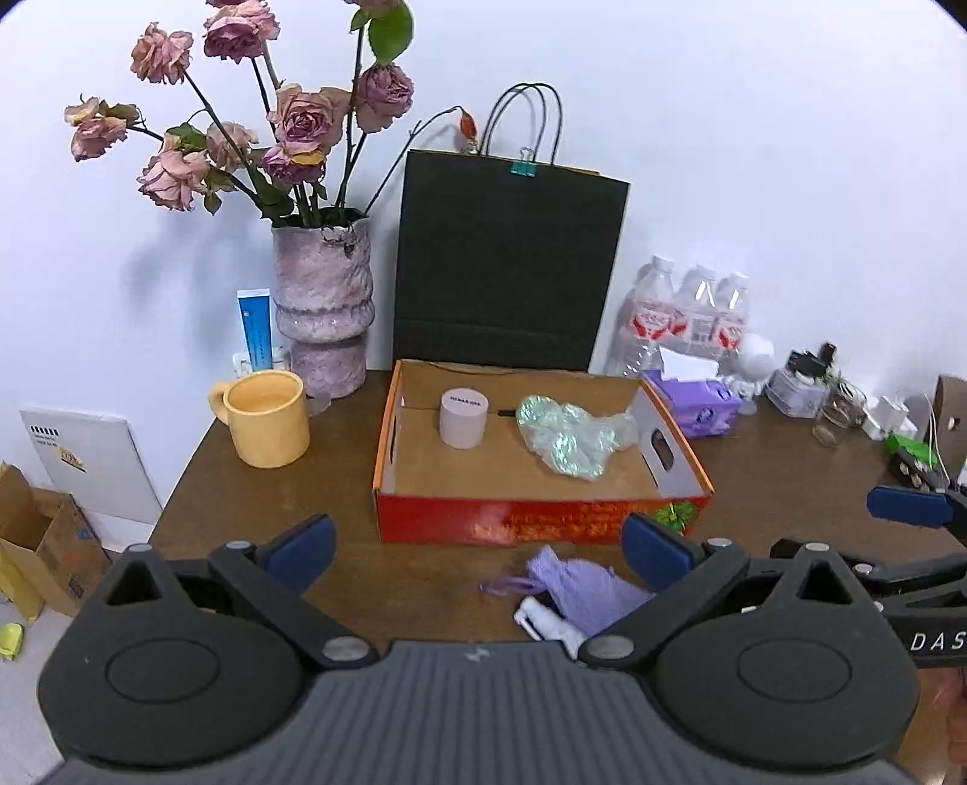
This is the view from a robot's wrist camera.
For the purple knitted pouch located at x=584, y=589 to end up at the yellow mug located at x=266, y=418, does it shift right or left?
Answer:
left
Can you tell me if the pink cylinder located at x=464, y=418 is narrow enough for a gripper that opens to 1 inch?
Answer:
No.
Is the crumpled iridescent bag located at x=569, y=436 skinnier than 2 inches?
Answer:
No.
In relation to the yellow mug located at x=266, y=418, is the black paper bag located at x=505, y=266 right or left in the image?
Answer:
right
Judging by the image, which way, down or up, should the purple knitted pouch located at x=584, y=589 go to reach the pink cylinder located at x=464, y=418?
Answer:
up
